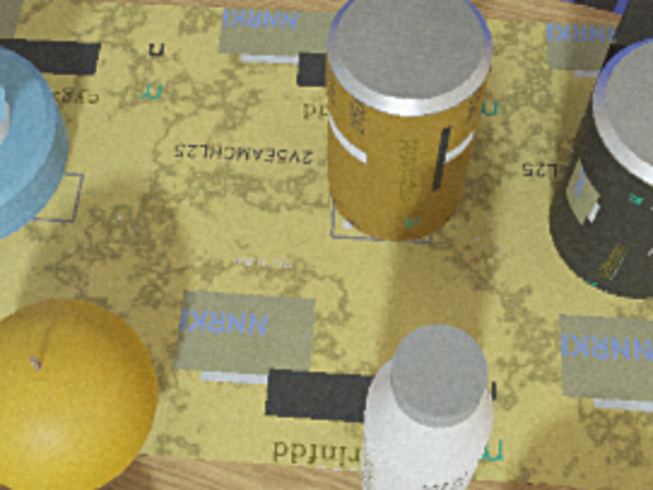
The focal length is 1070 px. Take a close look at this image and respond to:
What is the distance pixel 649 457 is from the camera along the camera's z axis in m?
0.472

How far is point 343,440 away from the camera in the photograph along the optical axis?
47.5cm

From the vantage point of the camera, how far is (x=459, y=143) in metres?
0.443

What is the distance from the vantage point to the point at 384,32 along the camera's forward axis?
419mm

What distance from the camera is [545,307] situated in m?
0.501
